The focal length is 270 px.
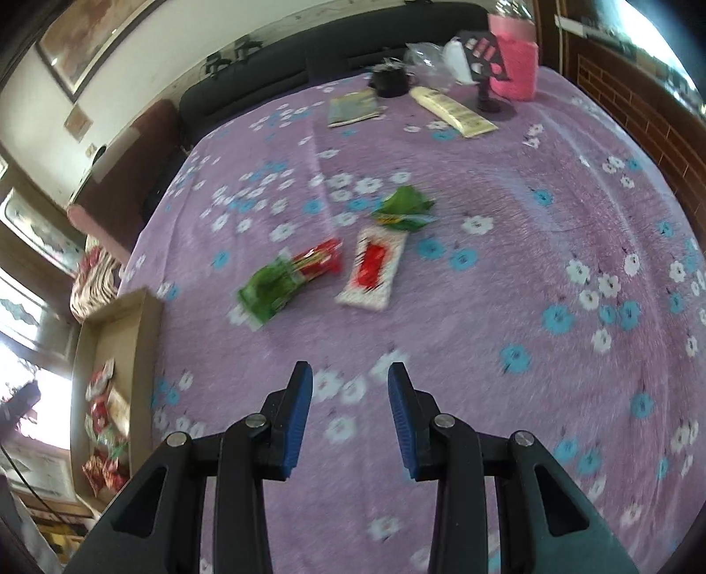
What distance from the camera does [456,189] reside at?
22.7 cm

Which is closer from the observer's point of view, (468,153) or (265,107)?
(468,153)

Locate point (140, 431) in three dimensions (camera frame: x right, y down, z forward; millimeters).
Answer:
(-217, 137, 194)

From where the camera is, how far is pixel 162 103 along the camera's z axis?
1050 mm

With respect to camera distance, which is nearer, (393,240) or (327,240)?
(393,240)

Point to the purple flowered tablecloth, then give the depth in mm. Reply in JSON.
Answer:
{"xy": [507, 274], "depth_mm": 181}

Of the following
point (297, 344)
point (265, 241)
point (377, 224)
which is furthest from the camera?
point (265, 241)

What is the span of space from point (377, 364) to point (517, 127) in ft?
1.079

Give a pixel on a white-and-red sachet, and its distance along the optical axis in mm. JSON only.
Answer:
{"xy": [373, 274], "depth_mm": 204}

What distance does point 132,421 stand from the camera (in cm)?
18.7

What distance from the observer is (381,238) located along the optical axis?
21.9cm

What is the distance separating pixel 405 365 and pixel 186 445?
14.5 cm

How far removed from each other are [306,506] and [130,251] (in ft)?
4.662

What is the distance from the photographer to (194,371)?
0.748ft

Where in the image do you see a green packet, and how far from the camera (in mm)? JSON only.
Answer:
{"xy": [270, 291], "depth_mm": 210}

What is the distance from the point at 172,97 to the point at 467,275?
1.980m

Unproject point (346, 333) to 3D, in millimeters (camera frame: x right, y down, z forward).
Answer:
(-2, 26, 201)

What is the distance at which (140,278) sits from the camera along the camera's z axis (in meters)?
0.331

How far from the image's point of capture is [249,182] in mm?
342

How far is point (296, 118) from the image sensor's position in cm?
40.1

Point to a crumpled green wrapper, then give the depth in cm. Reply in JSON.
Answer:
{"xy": [404, 207], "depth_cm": 19.9}
